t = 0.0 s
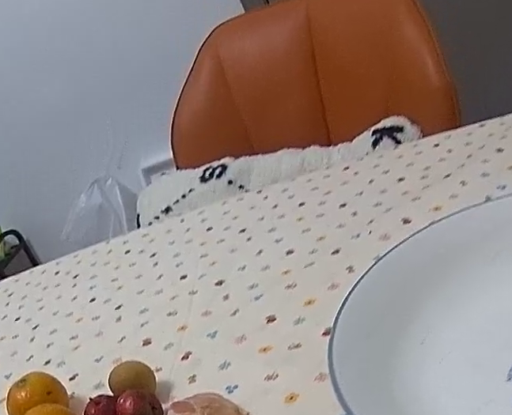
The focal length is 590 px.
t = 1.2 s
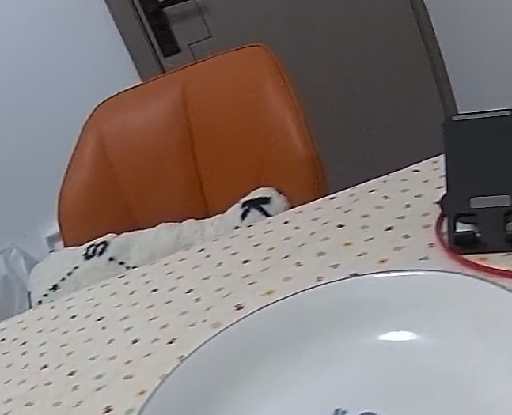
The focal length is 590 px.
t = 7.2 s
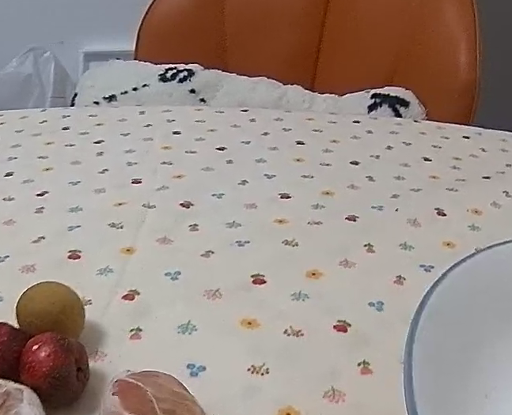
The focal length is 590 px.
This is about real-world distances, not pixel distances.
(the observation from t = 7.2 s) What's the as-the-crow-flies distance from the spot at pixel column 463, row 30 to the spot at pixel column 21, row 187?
50.9 cm or so.
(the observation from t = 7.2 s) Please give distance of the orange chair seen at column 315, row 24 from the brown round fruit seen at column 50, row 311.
Straight line: 66.2 cm.
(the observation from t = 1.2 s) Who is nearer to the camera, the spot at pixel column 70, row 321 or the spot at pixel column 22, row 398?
The spot at pixel column 22, row 398 is nearer the lens.
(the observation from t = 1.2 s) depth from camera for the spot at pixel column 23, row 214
It's 180.8 cm away.
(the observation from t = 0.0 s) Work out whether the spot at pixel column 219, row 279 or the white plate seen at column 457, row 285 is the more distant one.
The spot at pixel column 219, row 279, it's more distant.
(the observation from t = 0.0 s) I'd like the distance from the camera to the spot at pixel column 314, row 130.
The camera is 90.1 cm from the spot at pixel column 314, row 130.
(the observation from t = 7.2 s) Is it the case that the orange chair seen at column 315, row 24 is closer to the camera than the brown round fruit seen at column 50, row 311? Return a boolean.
false
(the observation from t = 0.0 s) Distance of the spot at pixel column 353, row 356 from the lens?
Its depth is about 24.0 cm.
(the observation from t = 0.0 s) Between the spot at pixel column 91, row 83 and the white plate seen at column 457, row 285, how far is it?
approx 166.8 cm
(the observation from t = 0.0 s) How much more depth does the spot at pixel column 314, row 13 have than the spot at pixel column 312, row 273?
48.3 cm farther.
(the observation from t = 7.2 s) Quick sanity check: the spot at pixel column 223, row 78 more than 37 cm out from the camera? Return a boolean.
true
